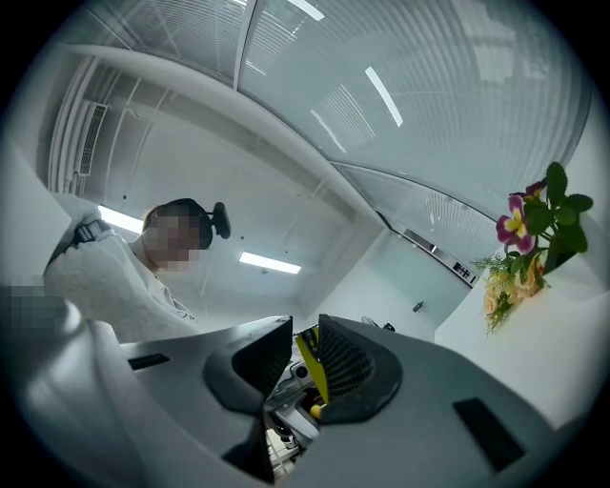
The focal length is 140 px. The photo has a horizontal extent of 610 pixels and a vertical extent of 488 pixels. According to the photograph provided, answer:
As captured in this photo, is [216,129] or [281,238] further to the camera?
[281,238]

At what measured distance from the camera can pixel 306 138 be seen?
1.168m

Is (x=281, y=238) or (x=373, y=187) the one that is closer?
(x=373, y=187)

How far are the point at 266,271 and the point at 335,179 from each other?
1941mm

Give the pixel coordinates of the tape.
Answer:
(315,367)

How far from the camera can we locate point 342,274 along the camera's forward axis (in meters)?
3.222

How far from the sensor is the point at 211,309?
7.827 feet

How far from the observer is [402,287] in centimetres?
218.1

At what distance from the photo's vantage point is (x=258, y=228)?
261.2cm

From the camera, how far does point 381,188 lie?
1.187 metres

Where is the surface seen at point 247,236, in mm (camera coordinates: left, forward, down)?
(1123, 2586, -181)

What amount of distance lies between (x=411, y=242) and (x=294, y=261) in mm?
2518

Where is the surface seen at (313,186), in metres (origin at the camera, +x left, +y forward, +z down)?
(-0.112, 2.699, -1.177)

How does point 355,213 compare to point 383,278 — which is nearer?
point 383,278

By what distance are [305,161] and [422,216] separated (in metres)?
1.708

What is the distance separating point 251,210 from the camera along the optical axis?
2.364 metres

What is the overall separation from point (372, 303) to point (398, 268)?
2.691ft

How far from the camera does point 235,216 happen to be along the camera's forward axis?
229.9cm
